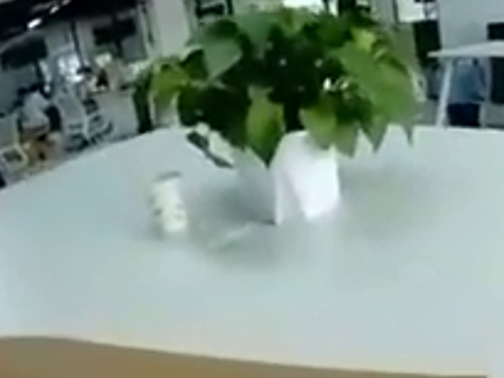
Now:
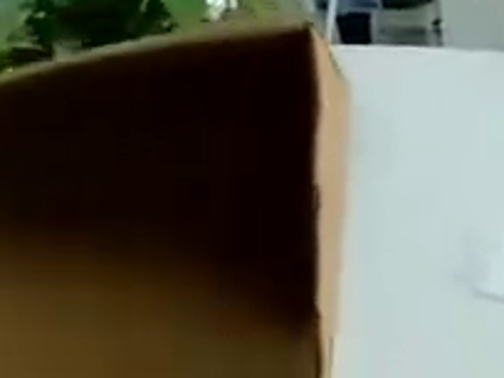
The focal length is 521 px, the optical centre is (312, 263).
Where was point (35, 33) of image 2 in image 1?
[234, 76]
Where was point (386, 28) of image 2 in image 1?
[493, 122]
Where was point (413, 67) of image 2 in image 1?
out of view
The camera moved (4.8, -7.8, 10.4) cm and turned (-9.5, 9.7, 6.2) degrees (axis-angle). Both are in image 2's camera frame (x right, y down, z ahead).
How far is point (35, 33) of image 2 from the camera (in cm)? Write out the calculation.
Match in image 1: (234, 76)
Lens distortion: too large to triangulate
Depth by eye ~ 40.6 cm
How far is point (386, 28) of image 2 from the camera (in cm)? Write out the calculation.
Match in image 1: (493, 122)
Lens distortion: too large to triangulate
Depth by eye ~ 379.4 cm
